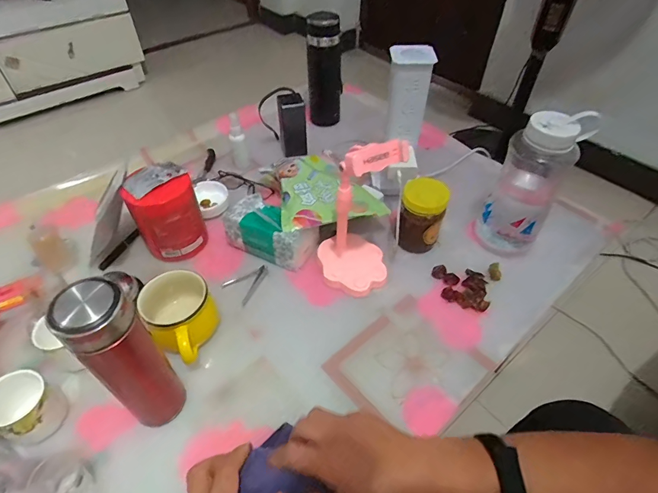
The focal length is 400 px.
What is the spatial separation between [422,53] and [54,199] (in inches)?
30.48

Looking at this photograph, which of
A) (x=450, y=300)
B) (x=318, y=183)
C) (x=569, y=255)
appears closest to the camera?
(x=450, y=300)

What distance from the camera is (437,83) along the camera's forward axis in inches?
105.02

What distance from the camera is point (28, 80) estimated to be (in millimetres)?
1969

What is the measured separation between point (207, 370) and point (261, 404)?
0.09 m

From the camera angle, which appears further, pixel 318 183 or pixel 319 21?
pixel 319 21

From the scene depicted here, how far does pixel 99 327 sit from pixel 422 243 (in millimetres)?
504

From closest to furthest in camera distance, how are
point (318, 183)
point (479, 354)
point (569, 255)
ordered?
1. point (479, 354)
2. point (318, 183)
3. point (569, 255)

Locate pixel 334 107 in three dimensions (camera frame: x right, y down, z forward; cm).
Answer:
(1.3, -33.1, 94.1)

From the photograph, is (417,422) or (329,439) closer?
(329,439)

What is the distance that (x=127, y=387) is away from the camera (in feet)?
1.35

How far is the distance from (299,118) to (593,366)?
113.7cm

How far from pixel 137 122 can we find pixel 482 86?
6.529 feet

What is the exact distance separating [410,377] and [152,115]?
239.7 cm

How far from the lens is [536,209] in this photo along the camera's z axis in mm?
712

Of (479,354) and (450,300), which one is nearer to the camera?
(479,354)

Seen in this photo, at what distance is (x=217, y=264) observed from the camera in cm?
67.0

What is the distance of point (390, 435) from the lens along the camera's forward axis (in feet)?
1.28

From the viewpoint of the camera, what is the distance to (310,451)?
0.40 metres

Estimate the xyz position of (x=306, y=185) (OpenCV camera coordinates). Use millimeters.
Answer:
(-40, -106, 690)

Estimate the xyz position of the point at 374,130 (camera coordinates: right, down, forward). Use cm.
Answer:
(12.4, -31.2, 106.6)

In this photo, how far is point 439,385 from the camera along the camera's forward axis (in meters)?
0.53

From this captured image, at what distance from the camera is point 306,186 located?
0.69 m
